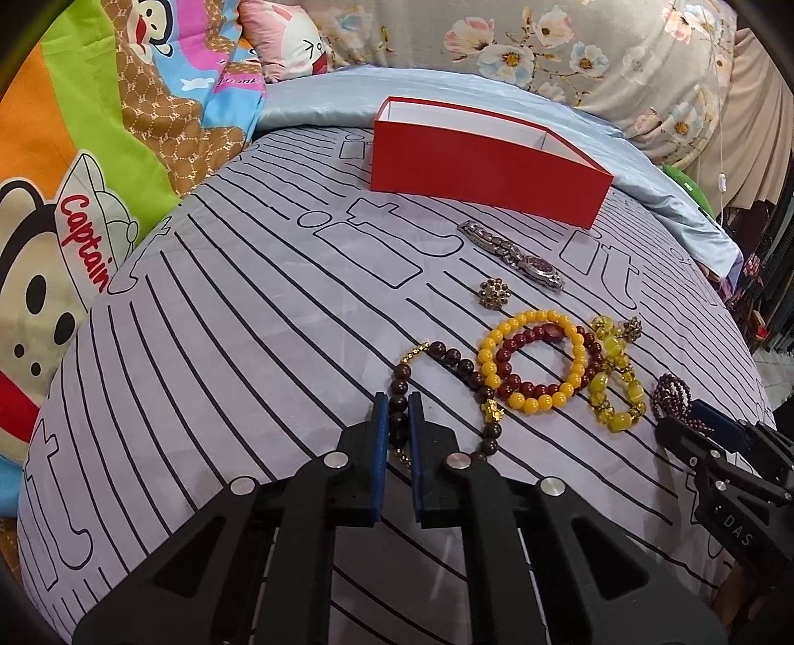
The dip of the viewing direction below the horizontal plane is 50 degrees.
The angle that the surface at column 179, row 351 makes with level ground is 0 degrees.
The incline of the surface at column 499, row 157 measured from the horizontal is 89 degrees.
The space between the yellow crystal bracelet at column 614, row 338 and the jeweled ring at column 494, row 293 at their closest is 2.3 in.
